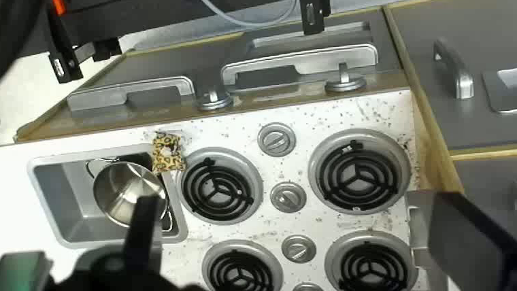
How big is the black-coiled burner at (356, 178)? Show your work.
Actual size ≈ 10.6 cm
Endpoints: (323, 161), (391, 197)
Apparent size = √((391 - 323)² + (197 - 161)²) = 77 px
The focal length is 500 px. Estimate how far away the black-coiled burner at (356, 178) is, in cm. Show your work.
Distance from the camera = focal length × actual size / apparent size = 500 × 10.6 / 77 = 68.8 cm
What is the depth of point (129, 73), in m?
0.985
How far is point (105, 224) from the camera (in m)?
0.884
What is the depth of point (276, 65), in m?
0.787
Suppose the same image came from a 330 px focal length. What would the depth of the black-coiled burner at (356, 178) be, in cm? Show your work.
Distance from the camera = focal length × actual size / apparent size = 330 × 10.6 / 77 = 45.4 cm
